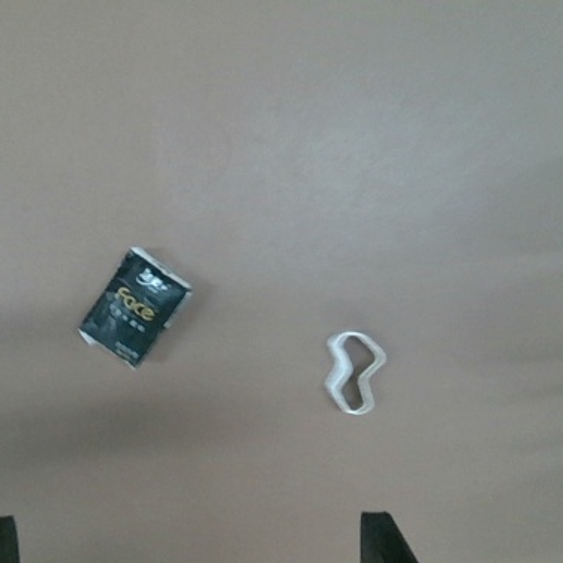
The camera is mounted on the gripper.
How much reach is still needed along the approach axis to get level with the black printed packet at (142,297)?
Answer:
27.9 cm
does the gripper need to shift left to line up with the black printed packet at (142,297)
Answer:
yes
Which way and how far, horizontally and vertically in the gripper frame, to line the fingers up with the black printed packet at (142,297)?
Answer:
left by 5.1 cm / up by 4.0 cm
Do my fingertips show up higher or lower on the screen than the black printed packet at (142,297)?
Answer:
lower
